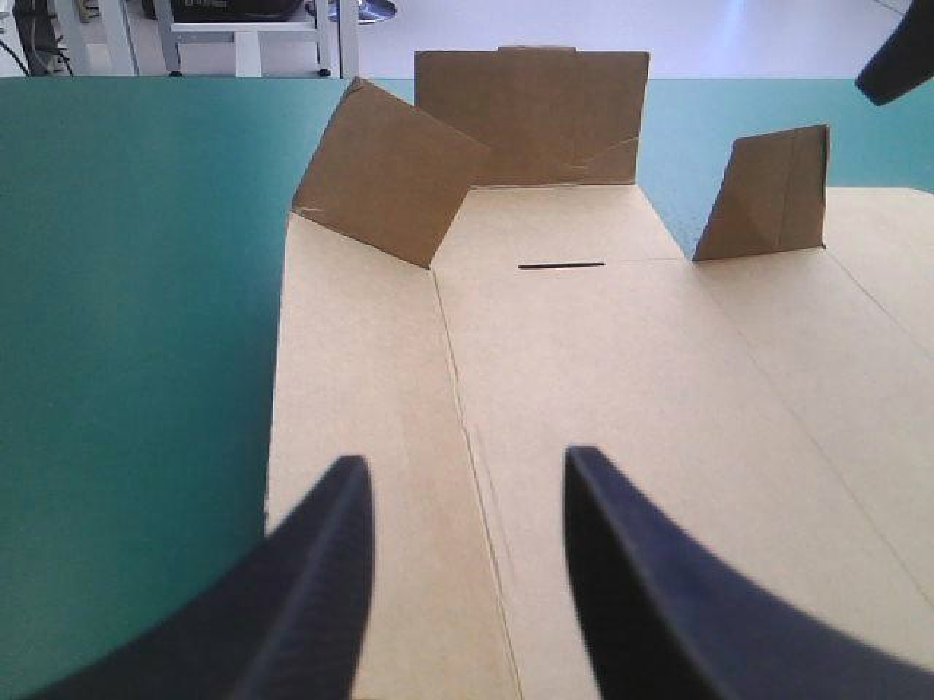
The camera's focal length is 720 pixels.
Is the box at pixel x=613, y=379 still farther away than 4 inches along the line the tool tip is pointing?
[A] No
[B] Yes

[B] Yes

Work out how far left or right the box at pixel x=613, y=379 is from the claw.
[A] right: 3.4 inches
[B] left: 3.4 inches

[A] right: 3.4 inches

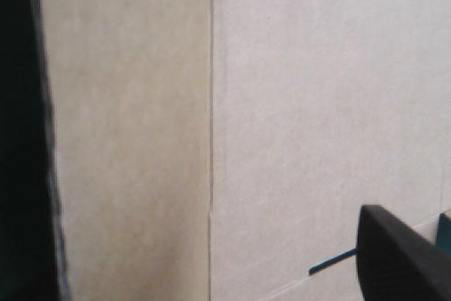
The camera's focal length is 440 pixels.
Is the board at pixel x=315, y=113 still farther away than 2 inches along the line the tool tip is pointing?
[A] No
[B] Yes

[B] Yes

Work out how far left or right the board at pixel x=315, y=113 is from the claw.
[A] right: 1.4 inches
[B] left: 1.4 inches

[A] right: 1.4 inches

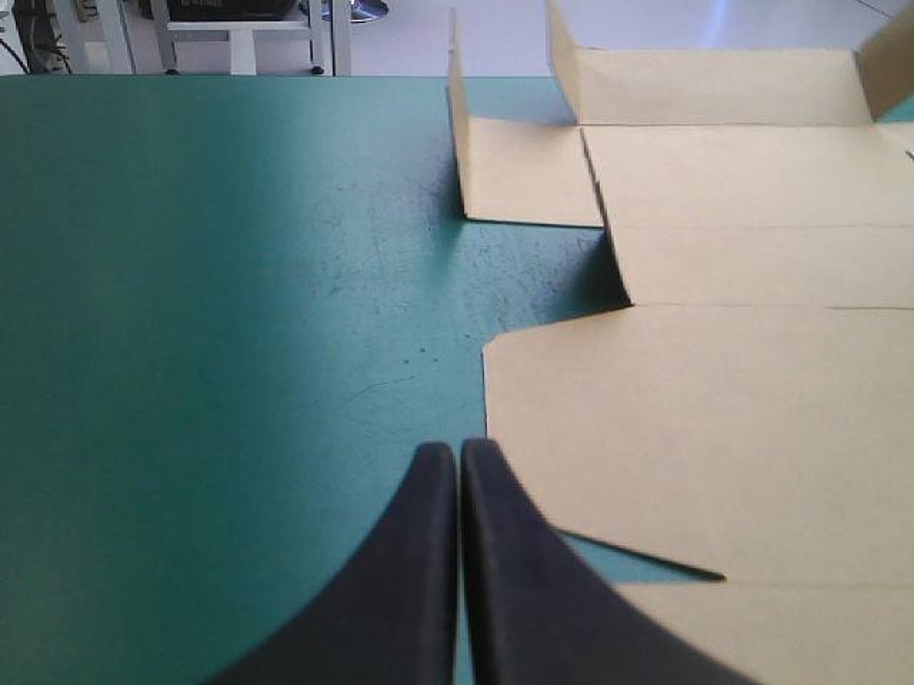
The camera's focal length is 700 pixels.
Is the box at pixel x=714, y=401 still farther away than 7 inches along the line the tool tip is pointing?
[A] No
[B] Yes

[B] Yes

Work out how far left or right the box at pixel x=714, y=401 is from the claw.
[A] left: 5.7 inches
[B] right: 5.7 inches

[B] right: 5.7 inches

